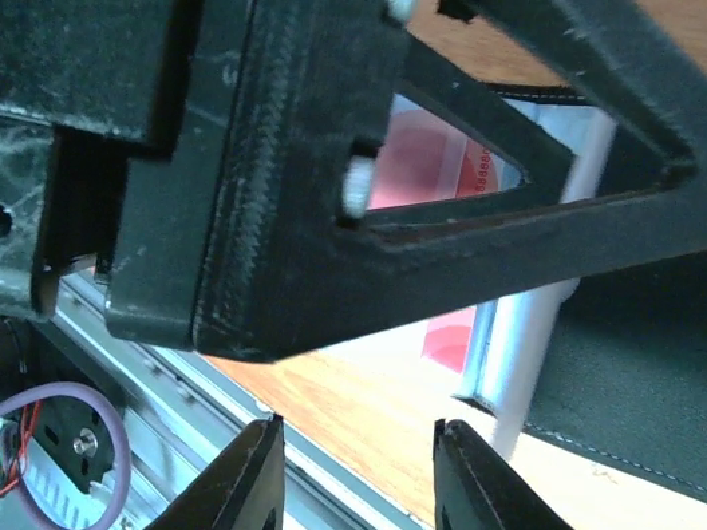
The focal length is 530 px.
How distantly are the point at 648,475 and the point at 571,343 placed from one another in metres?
0.043

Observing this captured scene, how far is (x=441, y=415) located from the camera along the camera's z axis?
18.5cm

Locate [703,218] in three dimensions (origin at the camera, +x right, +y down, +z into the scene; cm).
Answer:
(5.0, -0.7, 7.4)

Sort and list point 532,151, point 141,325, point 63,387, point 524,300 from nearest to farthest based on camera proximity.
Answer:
point 141,325, point 532,151, point 524,300, point 63,387

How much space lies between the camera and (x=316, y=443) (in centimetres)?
21.8

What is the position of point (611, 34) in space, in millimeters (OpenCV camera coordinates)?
(31, -28, 63)

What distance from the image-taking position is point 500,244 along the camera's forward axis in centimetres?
6.4

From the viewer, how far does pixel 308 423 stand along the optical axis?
218 millimetres

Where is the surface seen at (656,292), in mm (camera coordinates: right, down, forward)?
(84, 8, 145)

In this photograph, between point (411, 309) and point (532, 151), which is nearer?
point (411, 309)

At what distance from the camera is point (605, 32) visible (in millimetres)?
63

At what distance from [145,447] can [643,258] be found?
271mm

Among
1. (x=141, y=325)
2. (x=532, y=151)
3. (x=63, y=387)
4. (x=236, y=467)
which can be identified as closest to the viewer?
(x=141, y=325)

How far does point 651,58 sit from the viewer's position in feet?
0.218

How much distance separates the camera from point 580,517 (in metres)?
0.163

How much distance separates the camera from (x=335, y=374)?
208mm

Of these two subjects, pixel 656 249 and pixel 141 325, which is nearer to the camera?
pixel 141 325

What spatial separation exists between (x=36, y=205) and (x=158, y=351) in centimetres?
25.4

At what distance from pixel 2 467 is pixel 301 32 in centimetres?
35.3

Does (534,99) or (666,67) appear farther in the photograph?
(534,99)

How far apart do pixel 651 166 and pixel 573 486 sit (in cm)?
9.9

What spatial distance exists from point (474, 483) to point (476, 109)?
0.087m

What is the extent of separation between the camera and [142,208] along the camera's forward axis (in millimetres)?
49
